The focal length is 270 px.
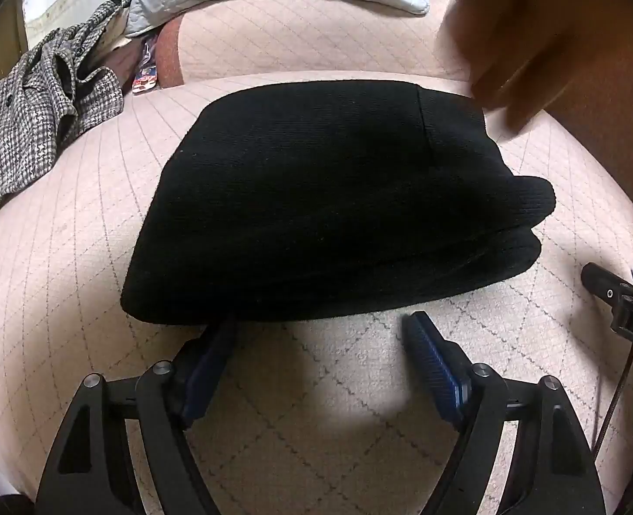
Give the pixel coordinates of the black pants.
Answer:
[333, 199]

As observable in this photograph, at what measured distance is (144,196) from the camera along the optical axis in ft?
0.58

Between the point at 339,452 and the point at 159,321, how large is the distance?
0.299 feet

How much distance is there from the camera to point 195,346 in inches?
3.39

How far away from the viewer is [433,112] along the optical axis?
103 millimetres

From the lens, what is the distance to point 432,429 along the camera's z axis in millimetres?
83

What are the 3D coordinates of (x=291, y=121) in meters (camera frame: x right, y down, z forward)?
(-0.011, -0.060, 0.109)

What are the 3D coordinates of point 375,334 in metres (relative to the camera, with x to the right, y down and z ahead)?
(0.026, 0.034, 0.112)

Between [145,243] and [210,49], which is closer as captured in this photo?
[145,243]

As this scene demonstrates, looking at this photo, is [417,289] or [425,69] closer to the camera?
[417,289]

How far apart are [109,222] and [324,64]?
1.527 feet

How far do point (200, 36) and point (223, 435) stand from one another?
636 mm

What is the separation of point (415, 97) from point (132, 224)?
0.20 m

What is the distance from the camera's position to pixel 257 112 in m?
0.11

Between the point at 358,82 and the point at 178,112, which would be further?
the point at 178,112

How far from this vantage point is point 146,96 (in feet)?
1.33

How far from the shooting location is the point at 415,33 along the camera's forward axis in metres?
0.35

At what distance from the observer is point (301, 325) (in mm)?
115

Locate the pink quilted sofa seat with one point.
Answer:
(85,235)

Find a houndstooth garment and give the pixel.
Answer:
[41, 117]
